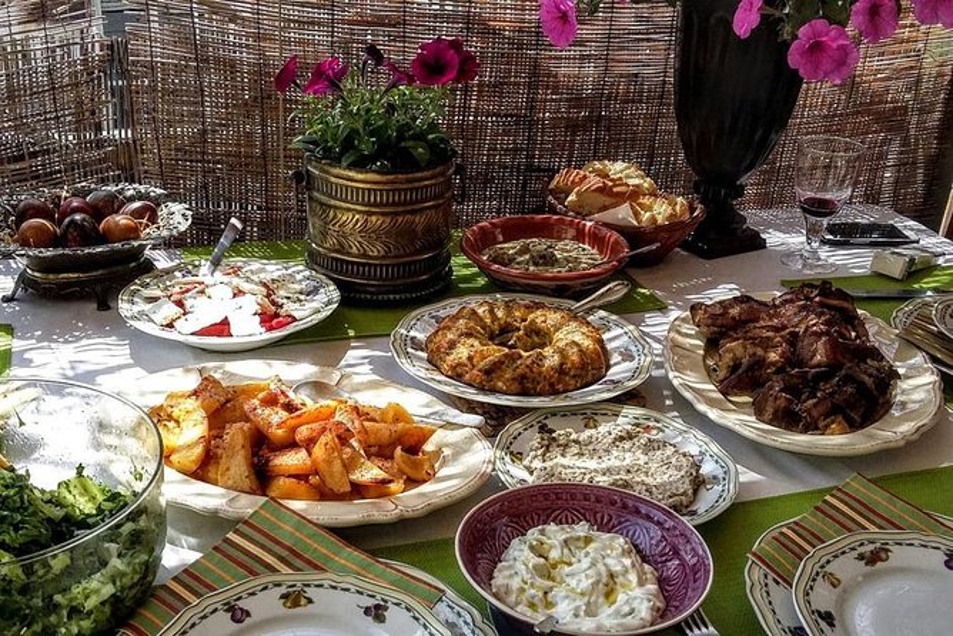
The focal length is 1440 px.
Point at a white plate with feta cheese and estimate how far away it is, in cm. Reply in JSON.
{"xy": [227, 304], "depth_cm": 180.2}
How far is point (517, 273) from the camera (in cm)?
189.9
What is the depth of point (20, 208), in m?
1.850
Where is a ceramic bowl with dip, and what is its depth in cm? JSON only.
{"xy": [545, 253], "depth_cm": 197.4}
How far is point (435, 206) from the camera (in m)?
1.872
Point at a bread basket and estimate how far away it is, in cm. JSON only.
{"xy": [645, 233], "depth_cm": 203.1}
